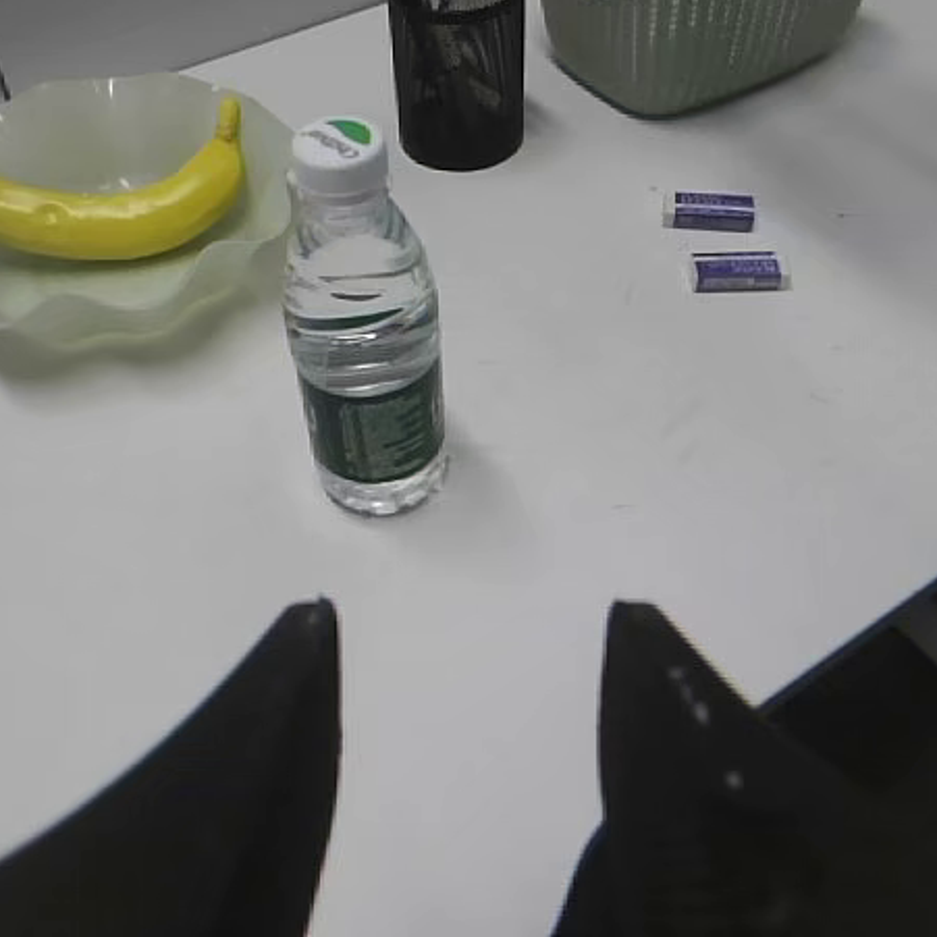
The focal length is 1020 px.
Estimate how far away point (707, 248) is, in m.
0.550
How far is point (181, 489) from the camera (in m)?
0.451
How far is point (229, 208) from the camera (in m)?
0.562
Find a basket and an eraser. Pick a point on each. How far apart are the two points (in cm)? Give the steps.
Basket: at (667, 28), depth ≈ 58.4 cm
Eraser: at (697, 210), depth ≈ 55.5 cm
Offset across the image ≈ 10.9 cm
Depth offset = 58.4 - 55.5 = 2.9 cm
Total distance = sqrt(offset across the image^2 + depth offset^2) = sqrt(10.9^2 + 2.9^2) = 11.3 cm
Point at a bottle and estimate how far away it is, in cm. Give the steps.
Pixel: (358, 291)
Opposite edges: (285, 320), (437, 312)
Apparent size = sqrt((437 - 285)^2 + (320 - 312)^2) = 152 px
Physical size ≈ 5.5 cm
Depth = focal length * physical size / apparent size = 1020 * 5.5 / 152 = 36.9 cm
